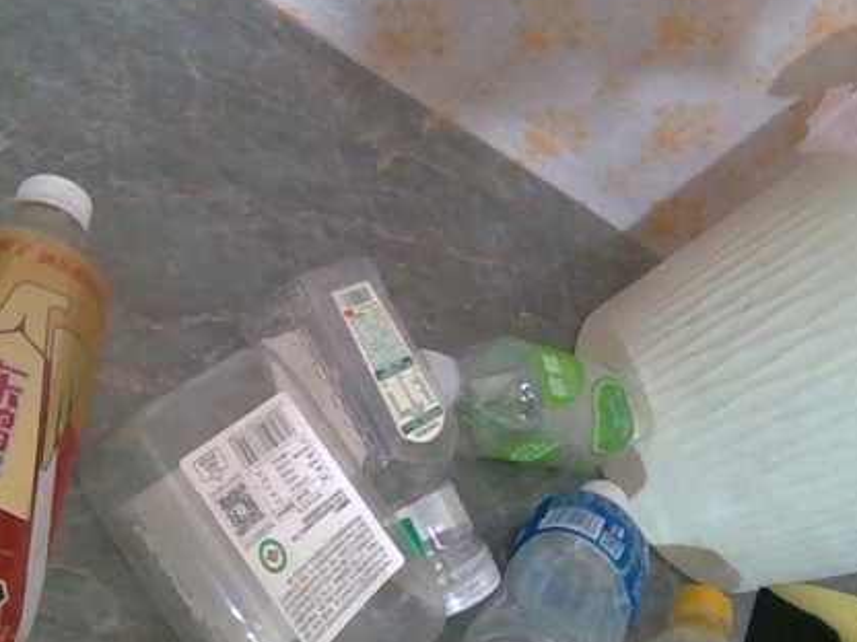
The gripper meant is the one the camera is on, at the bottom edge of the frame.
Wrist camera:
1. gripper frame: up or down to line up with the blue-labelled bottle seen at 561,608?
Down.
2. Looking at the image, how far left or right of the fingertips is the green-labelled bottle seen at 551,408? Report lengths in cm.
10.7 cm right.
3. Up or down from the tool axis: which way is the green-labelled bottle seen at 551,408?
Down.
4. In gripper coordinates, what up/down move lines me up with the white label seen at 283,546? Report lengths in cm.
12.8 cm down.
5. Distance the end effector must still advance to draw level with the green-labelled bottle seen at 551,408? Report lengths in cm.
About 29.5 cm.
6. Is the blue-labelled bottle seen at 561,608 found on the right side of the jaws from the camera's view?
Yes.
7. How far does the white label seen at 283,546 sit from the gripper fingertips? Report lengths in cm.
About 20.8 cm.
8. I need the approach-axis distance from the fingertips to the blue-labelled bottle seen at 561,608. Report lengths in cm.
About 19.3 cm.
